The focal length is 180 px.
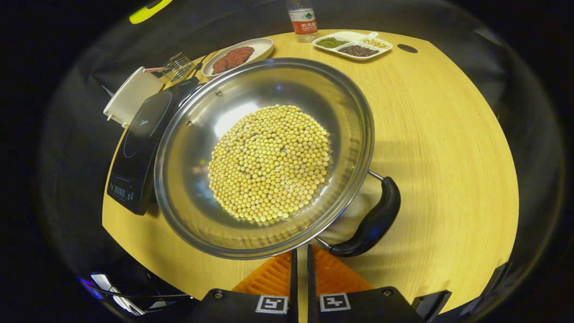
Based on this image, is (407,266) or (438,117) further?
(438,117)

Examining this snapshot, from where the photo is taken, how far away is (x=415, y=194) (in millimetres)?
169

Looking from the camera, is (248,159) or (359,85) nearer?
(248,159)

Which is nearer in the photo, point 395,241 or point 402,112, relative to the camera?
point 395,241

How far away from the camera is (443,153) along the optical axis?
0.572 ft

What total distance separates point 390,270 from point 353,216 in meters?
0.094

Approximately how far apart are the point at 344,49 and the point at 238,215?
1.354 ft

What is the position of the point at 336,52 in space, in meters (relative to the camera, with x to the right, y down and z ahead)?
(0.099, -0.268, 0.293)

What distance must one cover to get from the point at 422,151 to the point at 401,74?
0.633 feet

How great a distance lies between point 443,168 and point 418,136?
0.208 ft

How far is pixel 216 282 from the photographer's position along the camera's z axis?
0.183m

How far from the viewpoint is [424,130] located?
0.644ft

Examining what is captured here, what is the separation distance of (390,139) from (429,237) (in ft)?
0.516

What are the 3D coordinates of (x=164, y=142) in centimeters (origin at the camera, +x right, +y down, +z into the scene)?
(-18.2, -3.6, 21.2)

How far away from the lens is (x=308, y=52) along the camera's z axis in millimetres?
341

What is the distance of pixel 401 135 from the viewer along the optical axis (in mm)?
205

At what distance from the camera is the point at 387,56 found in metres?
0.273

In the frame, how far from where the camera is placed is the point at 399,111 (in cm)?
22.0

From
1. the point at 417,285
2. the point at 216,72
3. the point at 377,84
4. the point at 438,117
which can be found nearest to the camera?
the point at 417,285

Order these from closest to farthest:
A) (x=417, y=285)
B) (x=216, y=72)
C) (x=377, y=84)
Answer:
(x=417, y=285) < (x=377, y=84) < (x=216, y=72)

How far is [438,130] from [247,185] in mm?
292

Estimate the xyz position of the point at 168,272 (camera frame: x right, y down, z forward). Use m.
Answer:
(-0.237, 0.232, 0.210)

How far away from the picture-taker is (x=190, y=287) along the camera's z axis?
189 millimetres
